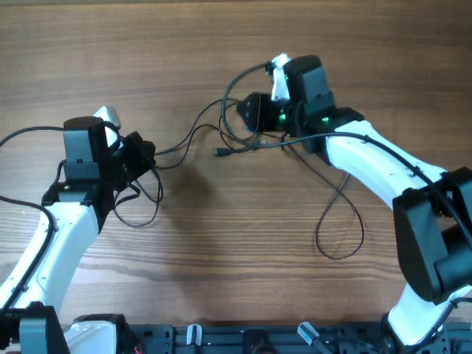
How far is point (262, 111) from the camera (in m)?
0.78
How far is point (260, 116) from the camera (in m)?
0.78
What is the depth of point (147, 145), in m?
0.84
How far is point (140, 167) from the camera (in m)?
0.76
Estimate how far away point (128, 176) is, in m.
0.74
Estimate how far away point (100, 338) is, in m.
0.64
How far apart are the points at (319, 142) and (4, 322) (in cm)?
45.4
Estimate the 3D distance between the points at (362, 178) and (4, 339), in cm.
45.4
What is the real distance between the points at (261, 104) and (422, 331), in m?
0.43
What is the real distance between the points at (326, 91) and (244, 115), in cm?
20.1
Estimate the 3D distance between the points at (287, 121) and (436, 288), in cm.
37.7
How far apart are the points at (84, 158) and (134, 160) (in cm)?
12.3
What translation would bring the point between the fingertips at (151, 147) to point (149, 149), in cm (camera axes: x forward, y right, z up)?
-1.7, -0.1, -0.7
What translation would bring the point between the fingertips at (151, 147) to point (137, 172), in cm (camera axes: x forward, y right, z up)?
-8.9, -0.9, -5.0
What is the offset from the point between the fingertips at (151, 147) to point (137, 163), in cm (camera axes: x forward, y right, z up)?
-9.6, -0.7, -3.5
